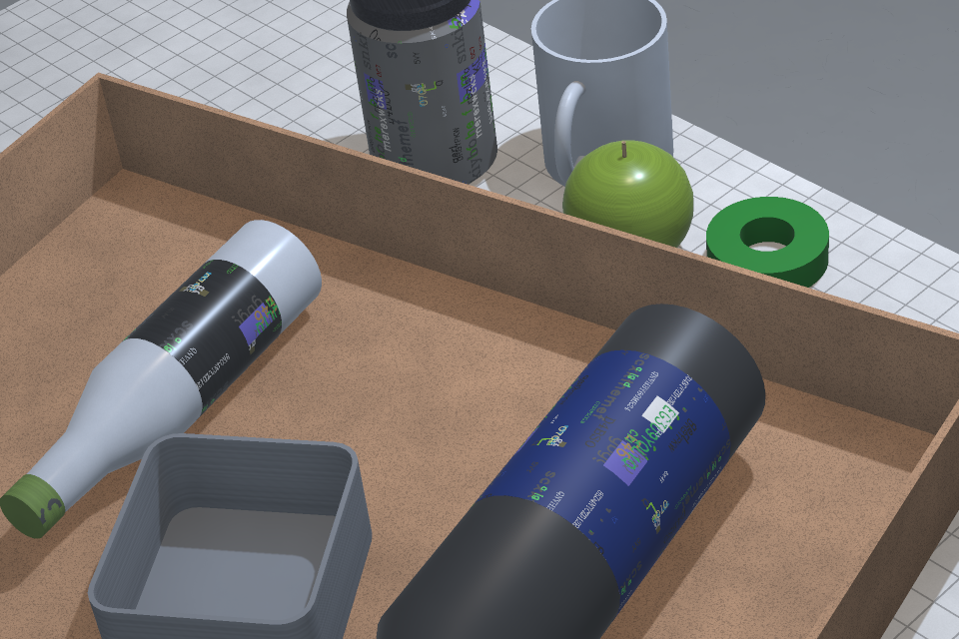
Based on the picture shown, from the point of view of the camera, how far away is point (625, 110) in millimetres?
1300

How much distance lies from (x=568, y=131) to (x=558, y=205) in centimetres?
7.4

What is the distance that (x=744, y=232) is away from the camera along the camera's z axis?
127.8 centimetres

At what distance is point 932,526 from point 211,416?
406mm

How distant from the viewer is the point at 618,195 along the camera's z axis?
1.24 meters

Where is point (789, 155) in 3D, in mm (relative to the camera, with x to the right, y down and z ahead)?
(393, -208, 2733)

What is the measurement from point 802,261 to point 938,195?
1.45 m

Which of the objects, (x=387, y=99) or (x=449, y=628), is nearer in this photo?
(x=449, y=628)

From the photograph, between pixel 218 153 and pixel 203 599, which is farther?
pixel 218 153

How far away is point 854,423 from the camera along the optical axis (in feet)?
3.81

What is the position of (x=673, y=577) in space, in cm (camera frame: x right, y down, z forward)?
(9.8, 13.1, 109.2)

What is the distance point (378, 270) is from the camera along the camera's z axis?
4.272 ft

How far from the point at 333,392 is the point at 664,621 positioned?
0.839 ft

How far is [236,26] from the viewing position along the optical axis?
1529 mm

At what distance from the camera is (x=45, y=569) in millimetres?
1141

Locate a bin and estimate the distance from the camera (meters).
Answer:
(235, 541), 1.138 meters

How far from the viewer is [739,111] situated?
110.81 inches

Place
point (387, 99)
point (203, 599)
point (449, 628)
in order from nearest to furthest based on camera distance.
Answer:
1. point (449, 628)
2. point (203, 599)
3. point (387, 99)
